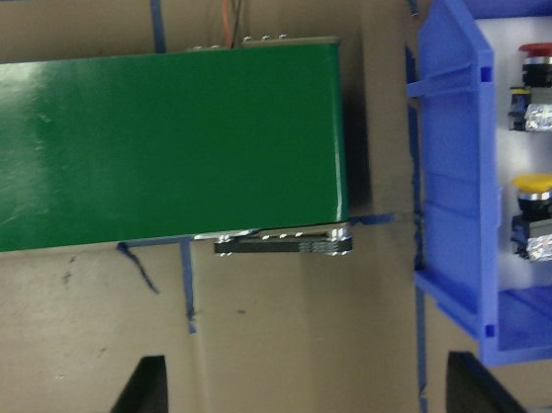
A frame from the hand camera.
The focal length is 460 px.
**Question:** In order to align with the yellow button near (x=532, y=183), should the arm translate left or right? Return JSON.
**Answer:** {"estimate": "right"}

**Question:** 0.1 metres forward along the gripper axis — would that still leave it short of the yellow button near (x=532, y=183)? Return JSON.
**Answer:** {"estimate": true}

